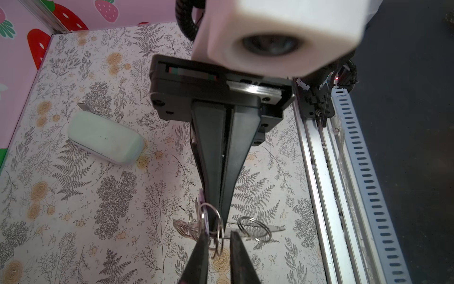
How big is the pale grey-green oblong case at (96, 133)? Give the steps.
Actual size ~ 17.4 cm
Opposite edges: (70, 122), (140, 153)
Apparent size = sqrt((140 - 70)**2 + (153 - 122)**2) = 77 px
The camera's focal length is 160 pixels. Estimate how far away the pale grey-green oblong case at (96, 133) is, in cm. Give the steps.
Distance = focal length * actual size / apparent size = 160 * 17.4 / 77 = 36.2 cm
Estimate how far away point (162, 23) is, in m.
0.499
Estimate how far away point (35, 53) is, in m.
0.495
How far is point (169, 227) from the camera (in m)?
0.317
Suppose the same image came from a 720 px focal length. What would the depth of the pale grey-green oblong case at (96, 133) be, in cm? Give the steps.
Distance = focal length * actual size / apparent size = 720 * 17.4 / 77 = 162.7 cm
